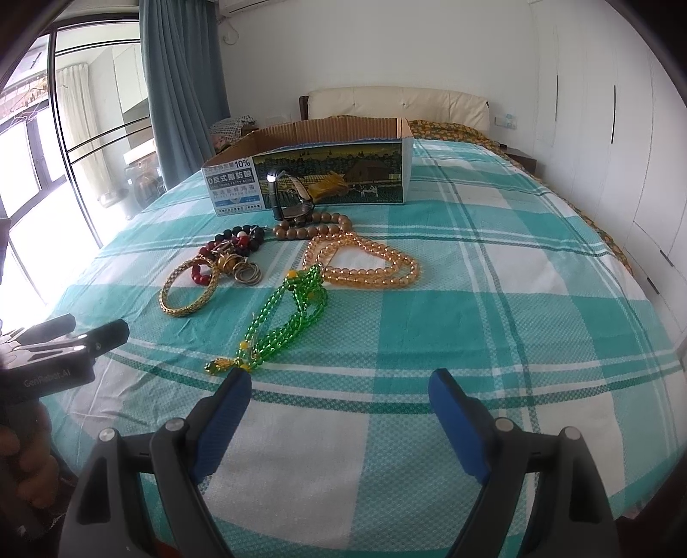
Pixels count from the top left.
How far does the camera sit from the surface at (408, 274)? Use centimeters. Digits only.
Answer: 20.7
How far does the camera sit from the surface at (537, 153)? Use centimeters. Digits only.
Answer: 185.2
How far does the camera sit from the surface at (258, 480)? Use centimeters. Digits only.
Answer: 10.6
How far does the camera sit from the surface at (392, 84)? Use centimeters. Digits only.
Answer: 179.4
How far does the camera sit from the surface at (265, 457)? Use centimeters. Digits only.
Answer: 11.6
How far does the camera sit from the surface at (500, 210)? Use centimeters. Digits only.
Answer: 29.2
